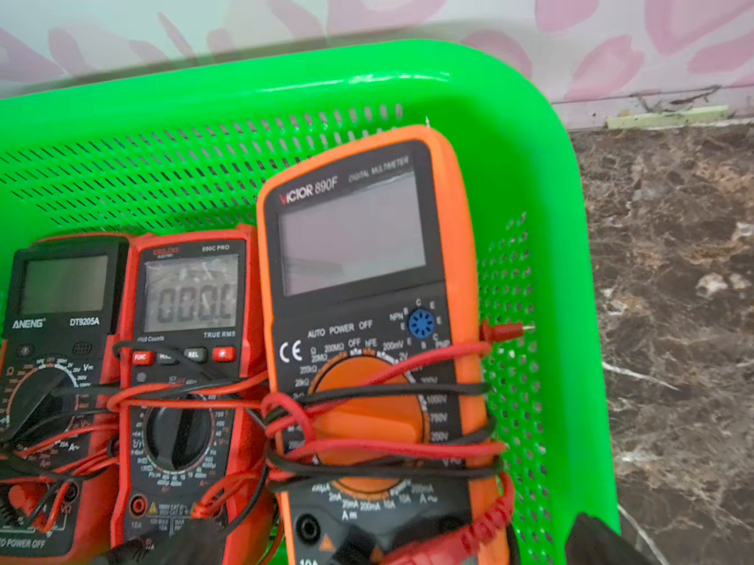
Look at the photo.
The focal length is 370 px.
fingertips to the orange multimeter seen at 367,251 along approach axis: 6 cm
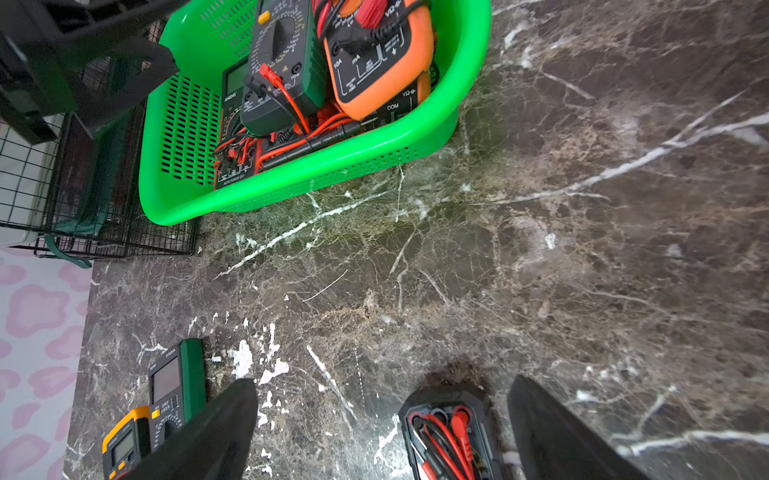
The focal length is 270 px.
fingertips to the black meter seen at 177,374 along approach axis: 17 cm
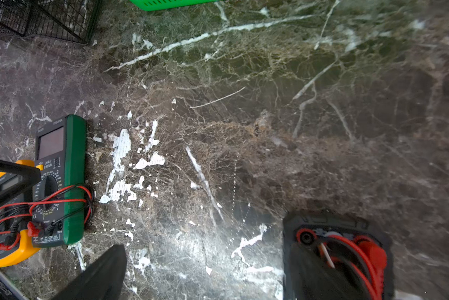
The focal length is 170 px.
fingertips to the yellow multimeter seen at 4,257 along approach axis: 9 cm
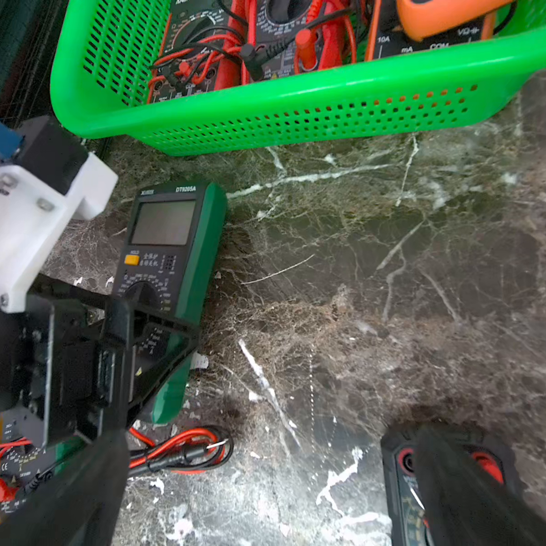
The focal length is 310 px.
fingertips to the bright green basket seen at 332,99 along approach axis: 12 cm
